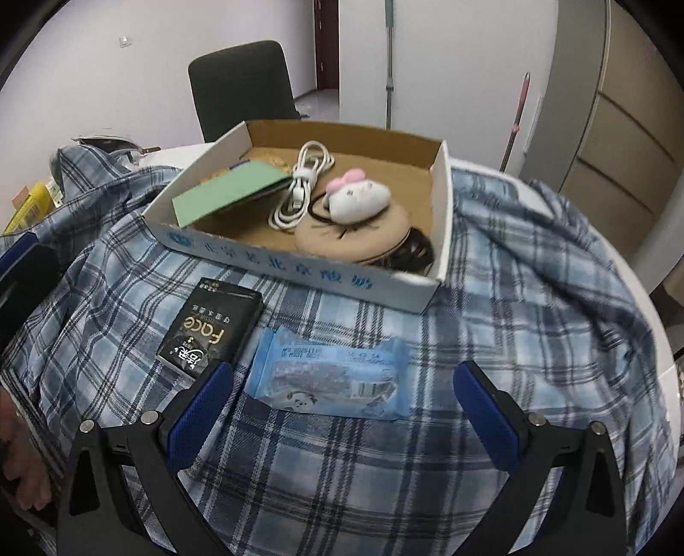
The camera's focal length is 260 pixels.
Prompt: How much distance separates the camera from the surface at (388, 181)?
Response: About 0.248 metres.

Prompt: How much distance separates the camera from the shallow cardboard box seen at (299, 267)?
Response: About 0.161 metres.

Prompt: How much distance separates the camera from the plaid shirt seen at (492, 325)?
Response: About 0.163 metres.

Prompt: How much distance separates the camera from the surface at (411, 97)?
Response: About 0.951 metres.

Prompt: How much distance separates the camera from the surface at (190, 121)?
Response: About 1.501 metres.

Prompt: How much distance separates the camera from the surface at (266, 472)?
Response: About 0.111 metres.

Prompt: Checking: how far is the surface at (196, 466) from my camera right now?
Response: About 0.108 metres.

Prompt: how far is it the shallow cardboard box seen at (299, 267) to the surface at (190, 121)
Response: About 2.173 metres.

